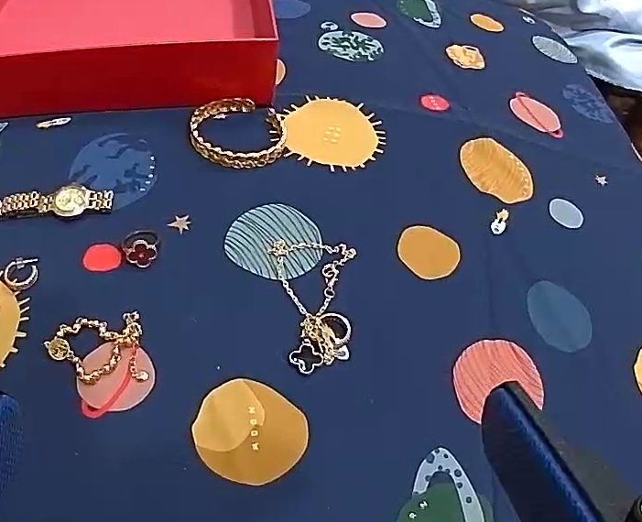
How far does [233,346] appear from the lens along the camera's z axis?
0.247 metres

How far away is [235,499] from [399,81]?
30.5 cm

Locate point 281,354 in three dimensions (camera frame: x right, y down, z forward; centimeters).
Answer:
(-1.7, 4.1, 24.7)

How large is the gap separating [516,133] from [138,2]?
1.074ft

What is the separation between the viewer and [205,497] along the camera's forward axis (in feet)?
0.661

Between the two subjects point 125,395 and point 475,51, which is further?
point 475,51

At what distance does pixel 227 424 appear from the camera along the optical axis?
0.729 feet

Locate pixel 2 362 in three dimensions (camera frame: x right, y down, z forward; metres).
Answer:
(-0.141, 0.047, 0.222)

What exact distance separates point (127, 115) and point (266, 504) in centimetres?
24.2

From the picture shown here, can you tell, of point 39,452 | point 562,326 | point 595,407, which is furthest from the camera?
point 562,326

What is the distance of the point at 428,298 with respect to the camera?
275 millimetres

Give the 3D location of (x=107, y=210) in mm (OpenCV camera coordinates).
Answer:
(-112, -27, 285)

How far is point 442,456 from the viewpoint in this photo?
0.223 metres

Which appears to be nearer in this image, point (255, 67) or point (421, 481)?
point (421, 481)

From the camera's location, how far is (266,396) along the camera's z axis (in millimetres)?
233

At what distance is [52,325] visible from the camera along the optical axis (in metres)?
0.239

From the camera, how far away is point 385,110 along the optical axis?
0.369m

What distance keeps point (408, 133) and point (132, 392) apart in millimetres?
233

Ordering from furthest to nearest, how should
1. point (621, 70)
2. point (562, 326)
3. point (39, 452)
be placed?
point (621, 70) → point (562, 326) → point (39, 452)

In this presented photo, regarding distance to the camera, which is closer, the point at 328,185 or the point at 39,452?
the point at 39,452

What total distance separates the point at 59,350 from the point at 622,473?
26.3cm

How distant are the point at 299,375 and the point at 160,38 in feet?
0.960

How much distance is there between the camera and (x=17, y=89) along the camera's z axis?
0.307 m
